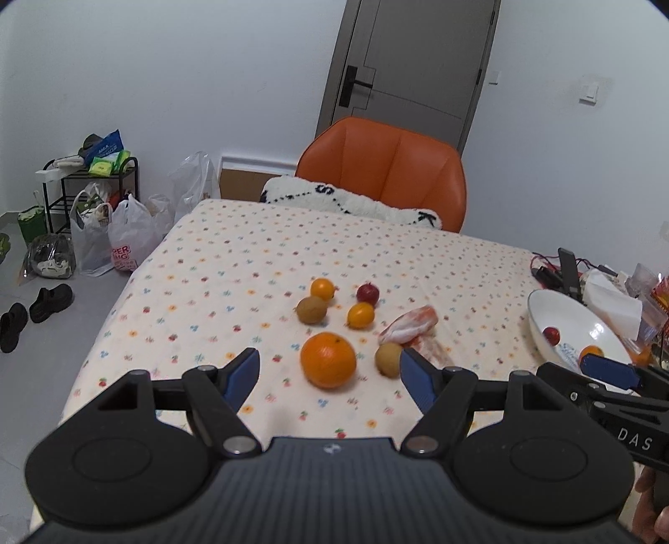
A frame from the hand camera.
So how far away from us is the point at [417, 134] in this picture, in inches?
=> It's roughly 33.0 in from the lens.
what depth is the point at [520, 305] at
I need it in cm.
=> It's roughly 40.5 cm from the lens.
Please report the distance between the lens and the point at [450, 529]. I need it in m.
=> The point at [450, 529] sits about 0.036 m away.
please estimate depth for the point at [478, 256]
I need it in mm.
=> About 526 mm from the camera.
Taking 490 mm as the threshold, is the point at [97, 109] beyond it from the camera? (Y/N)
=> Y
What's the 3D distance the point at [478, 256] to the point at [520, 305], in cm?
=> Roughly 14.7 cm.
